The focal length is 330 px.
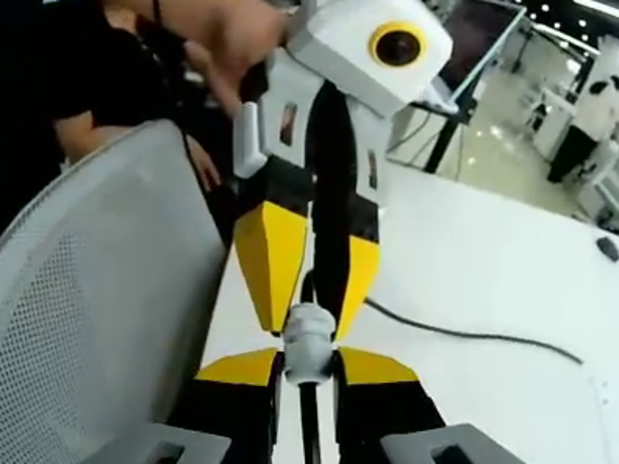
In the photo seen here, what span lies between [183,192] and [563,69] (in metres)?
5.826

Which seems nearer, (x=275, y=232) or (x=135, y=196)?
(x=275, y=232)

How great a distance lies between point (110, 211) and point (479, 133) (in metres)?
3.669

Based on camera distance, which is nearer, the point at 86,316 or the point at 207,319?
the point at 86,316

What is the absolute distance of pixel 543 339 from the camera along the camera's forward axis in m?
0.398

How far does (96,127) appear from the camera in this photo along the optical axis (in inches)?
21.52

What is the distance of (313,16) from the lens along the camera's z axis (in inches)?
5.03

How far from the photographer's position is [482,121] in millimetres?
3469

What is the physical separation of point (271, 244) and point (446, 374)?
0.320 meters

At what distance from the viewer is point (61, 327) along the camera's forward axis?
0.596 feet

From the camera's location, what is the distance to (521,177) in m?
2.664

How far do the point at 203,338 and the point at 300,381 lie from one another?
244 mm

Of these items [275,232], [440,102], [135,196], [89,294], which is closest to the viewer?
[275,232]

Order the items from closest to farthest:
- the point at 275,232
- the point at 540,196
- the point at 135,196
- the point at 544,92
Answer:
the point at 275,232
the point at 135,196
the point at 540,196
the point at 544,92

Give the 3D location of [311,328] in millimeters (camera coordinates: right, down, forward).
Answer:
(1, 36, 119)

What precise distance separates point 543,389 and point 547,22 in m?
6.148

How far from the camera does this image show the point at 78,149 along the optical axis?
0.532 m

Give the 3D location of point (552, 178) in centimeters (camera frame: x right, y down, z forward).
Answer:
(260.9, -46.9, 281.8)

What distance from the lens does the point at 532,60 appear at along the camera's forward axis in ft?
13.370

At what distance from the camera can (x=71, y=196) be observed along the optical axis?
0.645ft

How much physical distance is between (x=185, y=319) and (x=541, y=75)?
19.307 ft

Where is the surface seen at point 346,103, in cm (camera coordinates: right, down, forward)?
(2.1, -6.9, 17.0)

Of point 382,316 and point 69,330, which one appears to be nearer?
point 69,330
